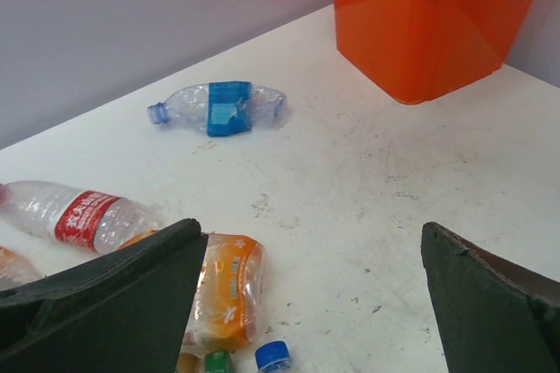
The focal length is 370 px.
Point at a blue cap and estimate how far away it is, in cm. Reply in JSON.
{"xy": [271, 357], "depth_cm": 32.2}
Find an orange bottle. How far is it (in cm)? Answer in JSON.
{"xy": [227, 287], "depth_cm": 33.7}
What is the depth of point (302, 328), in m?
0.377
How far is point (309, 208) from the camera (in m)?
0.472
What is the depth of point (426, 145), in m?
0.540
